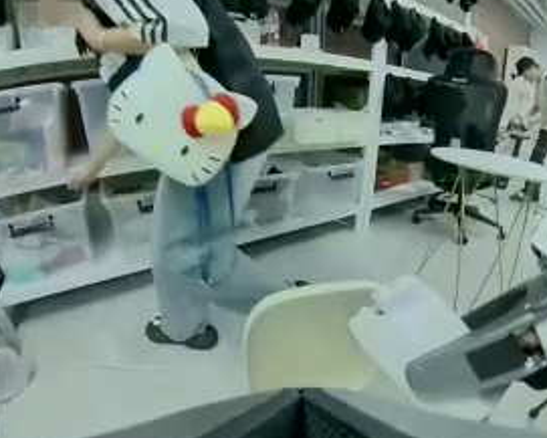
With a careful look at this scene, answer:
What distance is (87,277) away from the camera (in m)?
1.15

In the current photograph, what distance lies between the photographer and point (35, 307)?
117.6 centimetres

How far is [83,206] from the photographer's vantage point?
109.2 cm

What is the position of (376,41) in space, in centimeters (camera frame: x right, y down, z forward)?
(53.6, -96.0, 145.7)

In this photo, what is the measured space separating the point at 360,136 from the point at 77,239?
1483 mm

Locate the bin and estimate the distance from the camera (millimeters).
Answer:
(307, 334), 344 millimeters

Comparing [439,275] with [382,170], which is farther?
[382,170]

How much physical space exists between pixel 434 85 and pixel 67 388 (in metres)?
2.35

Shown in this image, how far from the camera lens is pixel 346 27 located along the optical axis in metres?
1.32

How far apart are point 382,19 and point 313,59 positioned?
44.5 cm

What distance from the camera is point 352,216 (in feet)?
6.93

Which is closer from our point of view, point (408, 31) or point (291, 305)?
point (291, 305)

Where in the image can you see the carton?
(428,334)

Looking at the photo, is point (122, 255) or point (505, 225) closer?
point (122, 255)

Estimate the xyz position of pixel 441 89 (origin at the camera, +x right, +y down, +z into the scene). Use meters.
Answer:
(1.007, -0.804, 1.634)

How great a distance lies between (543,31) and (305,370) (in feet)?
19.41

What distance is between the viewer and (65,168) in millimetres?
976

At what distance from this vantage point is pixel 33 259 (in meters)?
1.05

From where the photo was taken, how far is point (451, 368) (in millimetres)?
154
